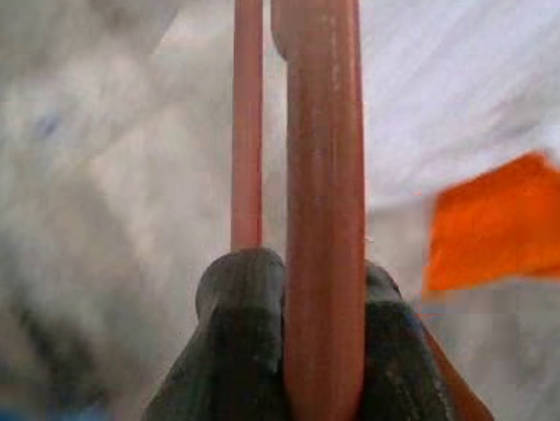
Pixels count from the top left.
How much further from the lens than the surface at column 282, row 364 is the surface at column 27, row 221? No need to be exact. 63 cm.
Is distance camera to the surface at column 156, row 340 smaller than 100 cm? yes
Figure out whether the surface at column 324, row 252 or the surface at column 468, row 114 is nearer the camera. the surface at column 324, row 252
